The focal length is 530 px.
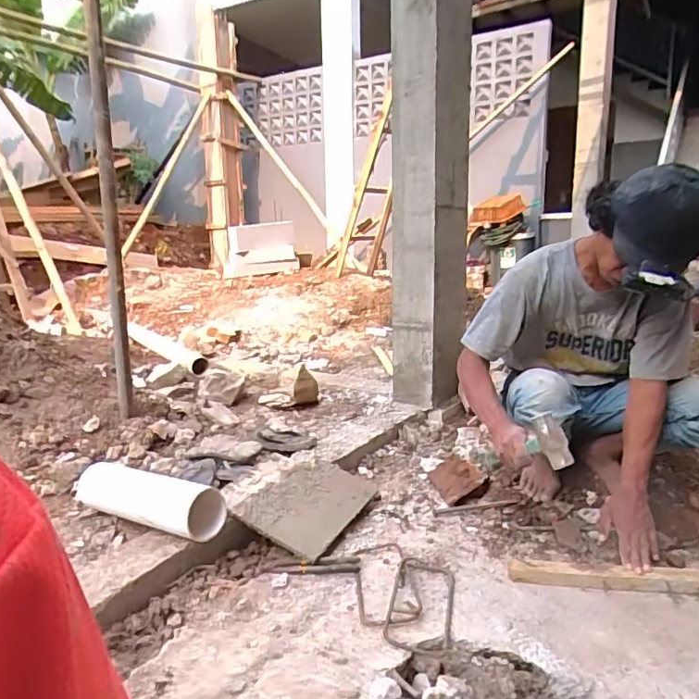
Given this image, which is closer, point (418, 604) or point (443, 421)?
point (418, 604)

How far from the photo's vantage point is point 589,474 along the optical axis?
1.402m

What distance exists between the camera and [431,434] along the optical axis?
1.829 metres

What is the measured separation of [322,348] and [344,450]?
1278mm

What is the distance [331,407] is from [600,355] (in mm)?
999

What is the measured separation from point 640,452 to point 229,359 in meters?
2.089

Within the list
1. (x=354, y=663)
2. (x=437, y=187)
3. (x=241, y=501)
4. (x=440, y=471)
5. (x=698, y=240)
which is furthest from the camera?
(x=437, y=187)

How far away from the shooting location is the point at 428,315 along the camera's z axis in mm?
1850

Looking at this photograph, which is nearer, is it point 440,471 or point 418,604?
point 418,604

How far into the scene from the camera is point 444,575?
3.618 ft

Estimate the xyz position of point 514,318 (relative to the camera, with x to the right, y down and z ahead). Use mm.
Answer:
(384, -71, 1233)

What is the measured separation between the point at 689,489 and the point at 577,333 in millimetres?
533

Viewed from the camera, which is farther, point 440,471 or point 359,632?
point 440,471

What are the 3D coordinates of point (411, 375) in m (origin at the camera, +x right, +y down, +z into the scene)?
(0.230, 0.097, 1.965)

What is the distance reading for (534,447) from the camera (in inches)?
40.17

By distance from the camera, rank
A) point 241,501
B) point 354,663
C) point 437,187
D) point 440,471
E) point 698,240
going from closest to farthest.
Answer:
point 354,663 < point 698,240 < point 241,501 < point 440,471 < point 437,187

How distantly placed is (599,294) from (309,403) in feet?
3.748

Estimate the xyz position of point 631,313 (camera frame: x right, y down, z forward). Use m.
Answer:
(0.640, -0.081, 1.199)

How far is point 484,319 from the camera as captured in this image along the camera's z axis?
4.221 feet

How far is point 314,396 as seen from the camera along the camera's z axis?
6.603 ft

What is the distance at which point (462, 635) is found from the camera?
0.938 metres

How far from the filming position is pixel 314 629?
965 millimetres

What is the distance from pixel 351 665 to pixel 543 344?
85.8cm
